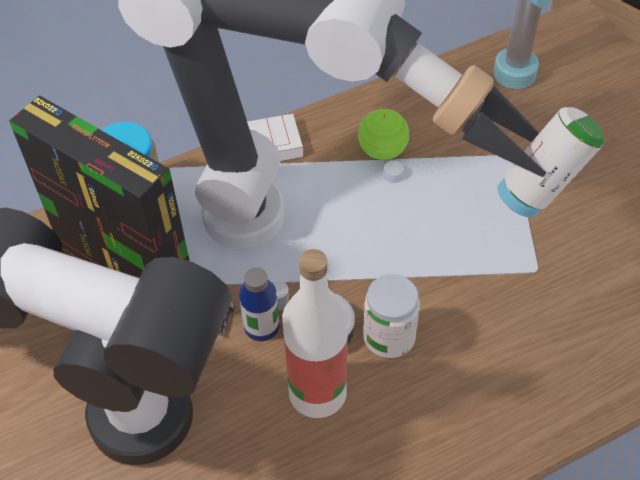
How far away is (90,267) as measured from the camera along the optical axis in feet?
3.503

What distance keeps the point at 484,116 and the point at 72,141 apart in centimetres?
48.6

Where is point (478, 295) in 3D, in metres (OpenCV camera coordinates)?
(0.223, 0.078, 1.341)

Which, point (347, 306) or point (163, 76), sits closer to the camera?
point (347, 306)

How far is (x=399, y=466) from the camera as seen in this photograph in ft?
3.915

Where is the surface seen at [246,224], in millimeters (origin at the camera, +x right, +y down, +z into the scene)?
(-106, -22, 1375)

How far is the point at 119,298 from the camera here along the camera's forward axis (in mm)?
1008

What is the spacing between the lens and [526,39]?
59.34 inches

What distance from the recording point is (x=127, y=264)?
4.127 feet

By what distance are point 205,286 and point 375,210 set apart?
0.491m

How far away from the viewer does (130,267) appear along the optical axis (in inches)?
49.57

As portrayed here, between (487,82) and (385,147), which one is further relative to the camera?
(385,147)

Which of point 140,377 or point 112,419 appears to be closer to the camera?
point 140,377

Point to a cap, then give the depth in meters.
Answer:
(393, 171), 1.451 meters

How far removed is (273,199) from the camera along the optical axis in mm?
1401

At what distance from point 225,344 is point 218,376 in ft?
0.162

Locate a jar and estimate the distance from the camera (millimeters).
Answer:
[391, 316], 1200 millimeters

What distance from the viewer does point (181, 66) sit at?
3.778 feet

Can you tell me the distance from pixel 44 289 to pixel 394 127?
0.604 metres
